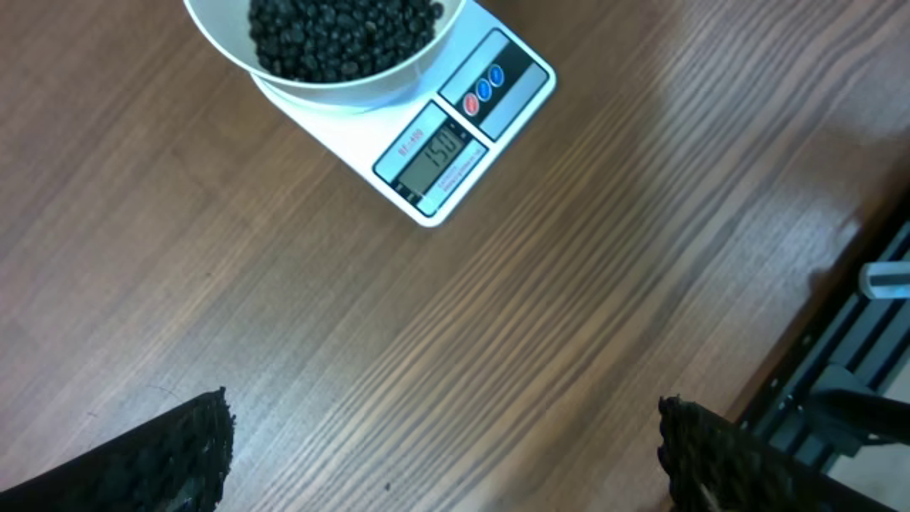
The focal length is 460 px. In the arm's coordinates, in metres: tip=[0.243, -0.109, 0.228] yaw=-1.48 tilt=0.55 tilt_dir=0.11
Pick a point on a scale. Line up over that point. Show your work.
Scale: at (421, 144)
Where the gripper would land: (457, 335)
Error right in the image ≈ -0.027 m
Error up in the image ≈ 0.135 m
Image right, in the arm's axes = (cos(yaw), sin(yaw)) = (cos(-1.48), sin(-1.48)) = (0.091, -0.996)
Image up, in the arm's axes = (-sin(yaw), cos(yaw)) = (0.996, 0.091)
Move = error right × image right + error up × image up = -0.027 × (0.091, -0.996) + 0.135 × (0.996, 0.091) = (0.132, 0.039) m
Target = tip + move = (0.243, -0.109) + (0.132, 0.039) = (0.375, -0.070) m
Distance to move = √(0.132² + 0.039²) = 0.138 m
Lined up to begin with (within 0.02 m)? 0.138 ≥ 0.02, so no
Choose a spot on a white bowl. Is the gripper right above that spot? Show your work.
White bowl: at (371, 86)
Where the gripper would land: (457, 335)
Error right in the image ≈ -0.049 m
Error up in the image ≈ 0.143 m
Image right, in the arm's axes = (cos(yaw), sin(yaw)) = (cos(-1.48), sin(-1.48)) = (0.091, -0.996)
Image up, in the arm's axes = (-sin(yaw), cos(yaw)) = (0.996, 0.091)
Move = error right × image right + error up × image up = -0.049 × (0.091, -0.996) + 0.143 × (0.996, 0.091) = (0.138, 0.062) m
Target = tip + move = (0.243, -0.109) + (0.138, 0.062) = (0.381, -0.047) m
Distance to move = √(0.138² + 0.062²) = 0.151 m
Lined up (within 0.02 m)? 0.151 ≥ 0.02, so no
